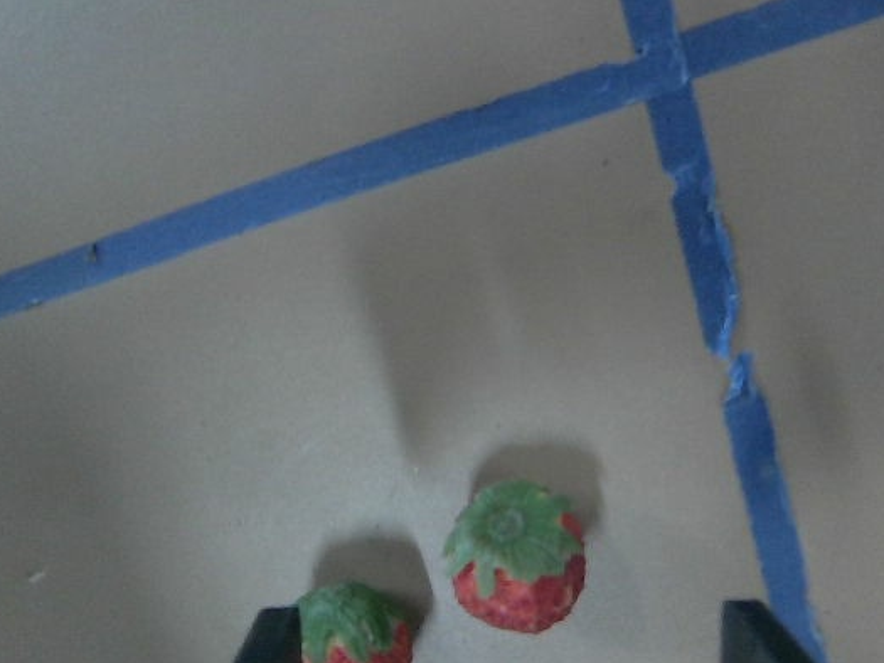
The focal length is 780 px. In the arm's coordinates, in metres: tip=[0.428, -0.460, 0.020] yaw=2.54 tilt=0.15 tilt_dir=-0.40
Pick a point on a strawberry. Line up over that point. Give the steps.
Strawberry: at (516, 549)
Where the gripper would land: (510, 616)
Error right in the picture: about 0.001 m
Error up in the picture: about 0.013 m
Picture right, in the arm's axes = (cos(yaw), sin(yaw)) = (cos(2.54), sin(2.54)) = (-0.824, 0.566)
Picture up, in the arm's axes = (-sin(yaw), cos(yaw)) = (-0.566, -0.824)
Move = error right * picture right + error up * picture up = 0.001 * (-0.824, 0.566) + 0.013 * (-0.566, -0.824) = (-0.008, -0.010) m
New position = tip + move = (0.428, -0.460) + (-0.008, -0.010) = (0.420, -0.470) m
Length of the move = sqrt((-0.008)^2 + (-0.010)^2) = 0.013 m
Already lined up (within 0.02 m)? 0.013 < 0.02, so yes
